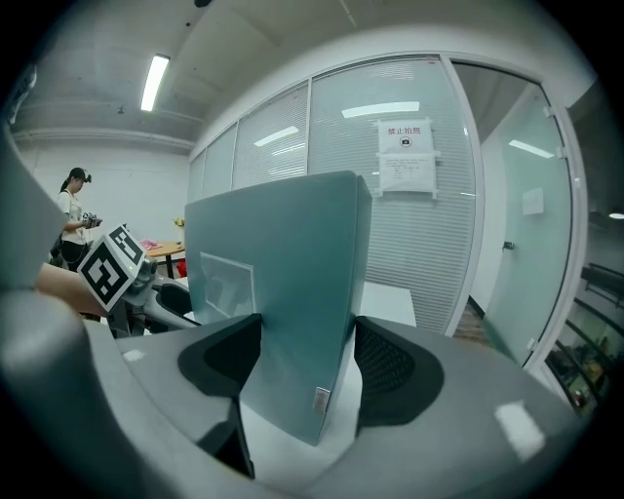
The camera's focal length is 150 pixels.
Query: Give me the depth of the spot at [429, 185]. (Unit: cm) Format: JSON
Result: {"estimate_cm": 64.4}
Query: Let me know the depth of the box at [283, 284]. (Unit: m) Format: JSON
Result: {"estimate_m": 0.080}
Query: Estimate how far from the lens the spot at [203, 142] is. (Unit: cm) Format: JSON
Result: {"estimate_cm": 208.0}
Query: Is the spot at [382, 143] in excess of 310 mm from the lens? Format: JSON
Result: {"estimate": true}
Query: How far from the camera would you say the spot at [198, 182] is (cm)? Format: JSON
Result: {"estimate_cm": 222.8}
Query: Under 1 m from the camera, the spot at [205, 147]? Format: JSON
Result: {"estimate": false}
